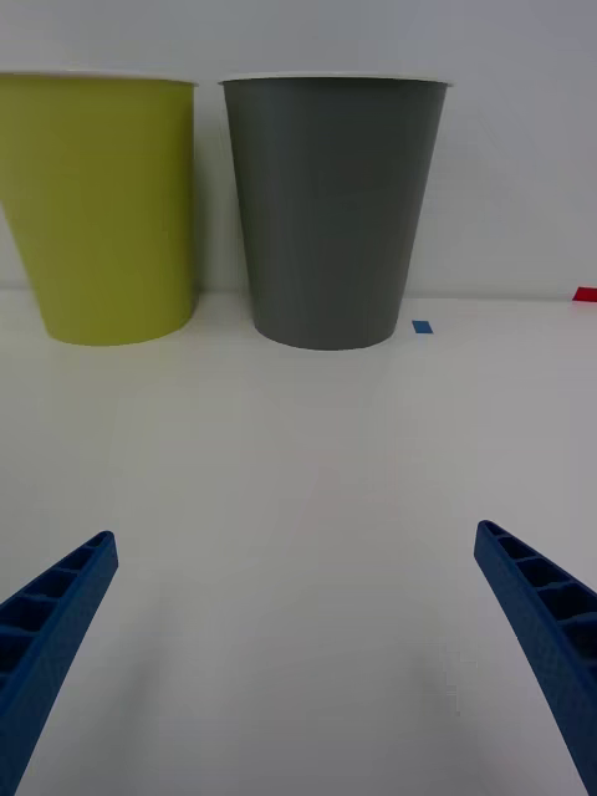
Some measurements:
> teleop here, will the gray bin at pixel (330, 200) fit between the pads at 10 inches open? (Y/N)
Y.
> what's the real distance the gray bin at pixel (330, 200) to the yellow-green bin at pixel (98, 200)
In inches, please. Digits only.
8
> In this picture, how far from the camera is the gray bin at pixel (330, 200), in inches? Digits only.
16
